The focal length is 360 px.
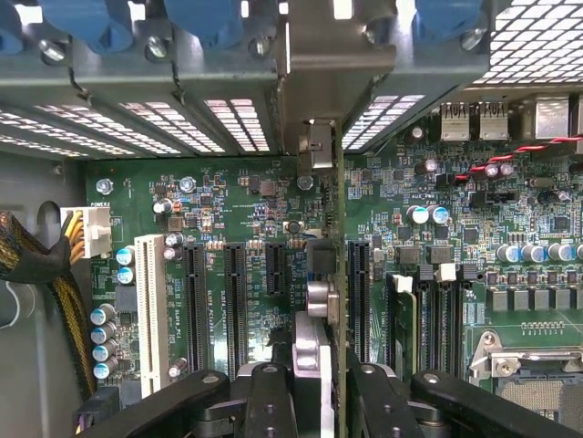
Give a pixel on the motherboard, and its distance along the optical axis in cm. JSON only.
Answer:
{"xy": [228, 196], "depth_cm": 18.1}

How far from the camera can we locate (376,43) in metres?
0.068

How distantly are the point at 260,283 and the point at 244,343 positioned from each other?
0.105 feet

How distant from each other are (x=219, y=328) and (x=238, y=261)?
0.118 ft

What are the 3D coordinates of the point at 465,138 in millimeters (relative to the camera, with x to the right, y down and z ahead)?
(80, -39, 163)

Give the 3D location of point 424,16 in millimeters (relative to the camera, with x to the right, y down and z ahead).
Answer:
(23, -36, 61)

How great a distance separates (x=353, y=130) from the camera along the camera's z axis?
0.125 meters

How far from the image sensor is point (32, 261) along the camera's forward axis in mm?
120

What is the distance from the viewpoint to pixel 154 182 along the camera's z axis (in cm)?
18.1

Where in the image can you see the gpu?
(339, 274)

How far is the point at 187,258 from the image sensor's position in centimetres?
17.6

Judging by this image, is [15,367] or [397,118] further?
[15,367]

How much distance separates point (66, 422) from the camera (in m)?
0.171

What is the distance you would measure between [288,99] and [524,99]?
0.126 m

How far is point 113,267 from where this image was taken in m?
0.183

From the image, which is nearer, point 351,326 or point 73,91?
point 73,91

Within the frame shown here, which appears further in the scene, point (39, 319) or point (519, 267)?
point (519, 267)

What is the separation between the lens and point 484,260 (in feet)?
0.596

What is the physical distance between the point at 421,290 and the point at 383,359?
4.2 cm
